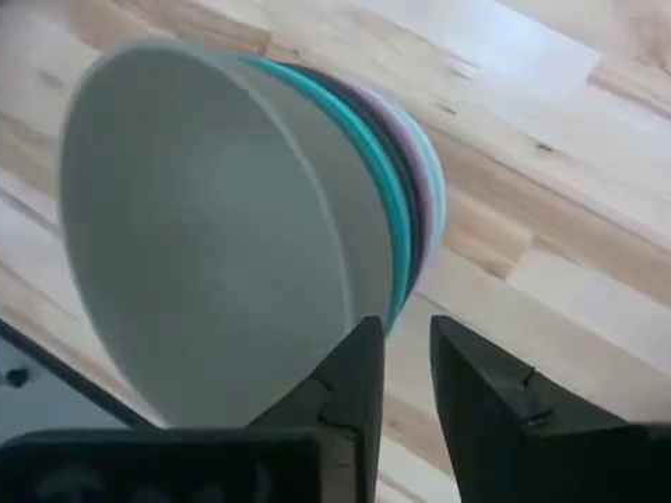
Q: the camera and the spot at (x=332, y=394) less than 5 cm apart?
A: no
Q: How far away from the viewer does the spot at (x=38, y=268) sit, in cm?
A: 49.6 cm
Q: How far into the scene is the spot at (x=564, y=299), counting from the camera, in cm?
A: 34.0 cm
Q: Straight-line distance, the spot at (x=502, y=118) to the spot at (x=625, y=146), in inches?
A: 3.5 in
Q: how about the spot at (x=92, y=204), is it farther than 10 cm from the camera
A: yes
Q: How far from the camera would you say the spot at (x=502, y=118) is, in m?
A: 0.332 m
